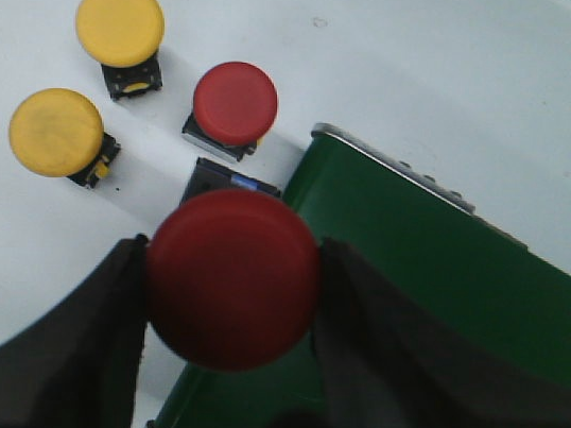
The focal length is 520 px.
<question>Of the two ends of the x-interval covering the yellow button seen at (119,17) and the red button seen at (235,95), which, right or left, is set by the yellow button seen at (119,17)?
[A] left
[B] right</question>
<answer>A</answer>
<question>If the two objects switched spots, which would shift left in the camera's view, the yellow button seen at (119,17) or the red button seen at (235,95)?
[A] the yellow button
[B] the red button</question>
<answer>B</answer>
